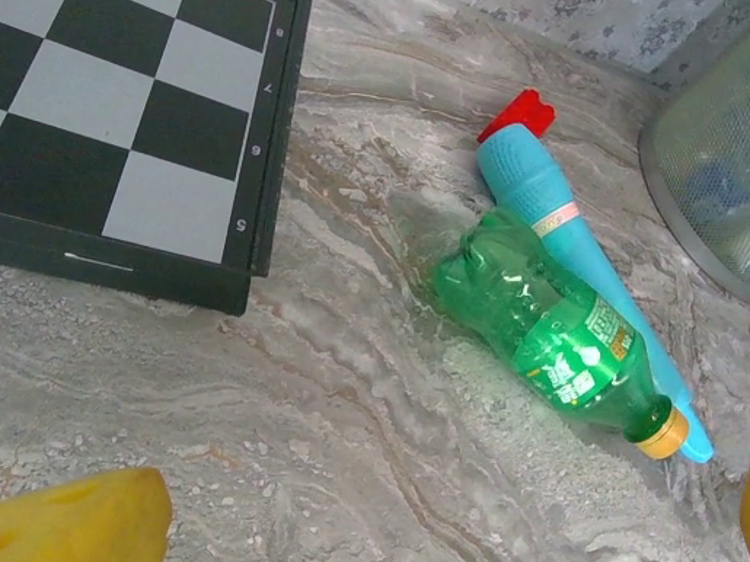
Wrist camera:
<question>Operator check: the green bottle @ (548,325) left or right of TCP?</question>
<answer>Right</answer>
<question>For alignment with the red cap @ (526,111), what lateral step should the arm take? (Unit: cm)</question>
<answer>Right 5.3 centimeters</answer>
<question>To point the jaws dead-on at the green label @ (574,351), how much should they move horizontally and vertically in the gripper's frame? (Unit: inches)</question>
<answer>Right 2.3 inches and down 3.0 inches</answer>
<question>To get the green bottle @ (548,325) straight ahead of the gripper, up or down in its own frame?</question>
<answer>Down</answer>
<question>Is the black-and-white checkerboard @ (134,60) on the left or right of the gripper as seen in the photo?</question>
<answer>Left</answer>
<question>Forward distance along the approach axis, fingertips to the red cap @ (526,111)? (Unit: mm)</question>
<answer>Roughly 347 millimeters</answer>
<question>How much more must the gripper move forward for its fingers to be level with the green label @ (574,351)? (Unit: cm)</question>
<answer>Roughly 16.7 centimeters</answer>
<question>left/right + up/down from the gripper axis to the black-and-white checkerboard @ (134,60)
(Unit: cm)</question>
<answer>Left 13.3 centimeters and up 5.4 centimeters</answer>
